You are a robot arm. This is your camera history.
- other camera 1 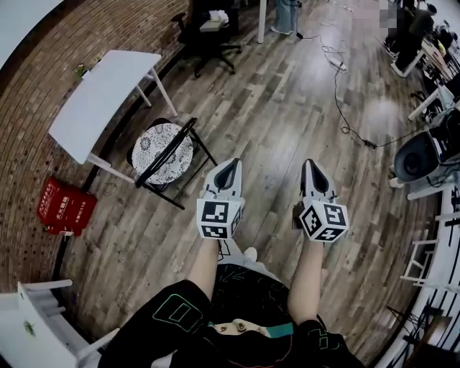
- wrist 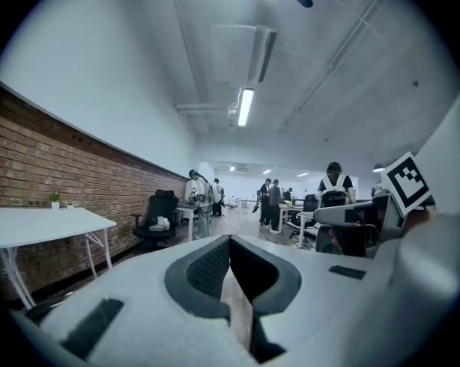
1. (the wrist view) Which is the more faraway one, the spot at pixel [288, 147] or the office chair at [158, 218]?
spot at pixel [288, 147]
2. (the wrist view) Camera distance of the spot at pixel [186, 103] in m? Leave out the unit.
2.35
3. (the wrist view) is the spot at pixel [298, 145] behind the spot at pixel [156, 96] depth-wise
yes
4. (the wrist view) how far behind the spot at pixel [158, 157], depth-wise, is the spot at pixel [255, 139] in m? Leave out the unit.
2.06
